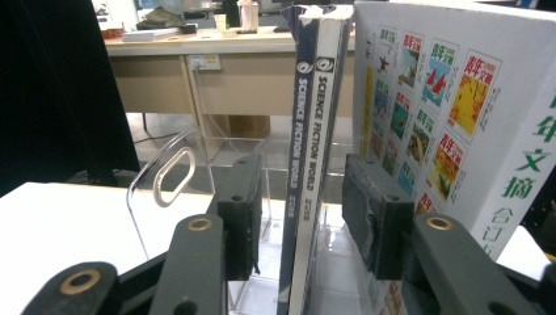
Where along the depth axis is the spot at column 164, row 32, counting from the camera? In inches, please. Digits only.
62.7
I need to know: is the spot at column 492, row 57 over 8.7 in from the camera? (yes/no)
no
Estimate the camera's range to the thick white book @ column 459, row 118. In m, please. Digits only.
0.127
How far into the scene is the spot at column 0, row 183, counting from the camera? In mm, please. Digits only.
1179
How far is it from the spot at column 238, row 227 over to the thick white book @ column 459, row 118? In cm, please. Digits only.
11.2
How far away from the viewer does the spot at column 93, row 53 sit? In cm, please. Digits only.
119.0
